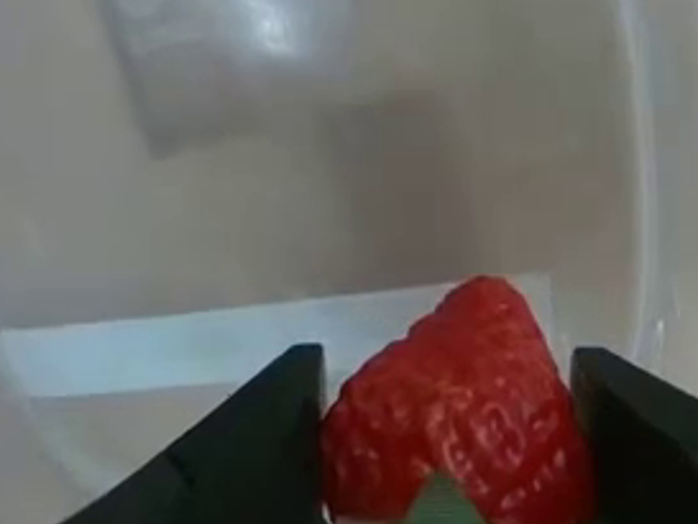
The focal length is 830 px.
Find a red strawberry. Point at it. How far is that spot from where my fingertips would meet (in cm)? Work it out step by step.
Where the fingertips would meet: at (467, 381), depth ≈ 10.9 cm
Red strawberry: at (453, 405), depth ≈ 8.9 cm
Ahead = object depth − fingertip depth = 8.9 − 10.9 = -2.0 cm
Right of the fingertips ≈ -0.3 cm
Down from the fingertips ≈ -0.1 cm
Straight-line distance = √(ahead² + right² + down²) = √((-2.0)² + (-0.3)² + (-0.1)²) = 2.0 cm
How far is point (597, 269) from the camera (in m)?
0.126
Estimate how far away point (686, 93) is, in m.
0.117
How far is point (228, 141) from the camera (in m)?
0.122
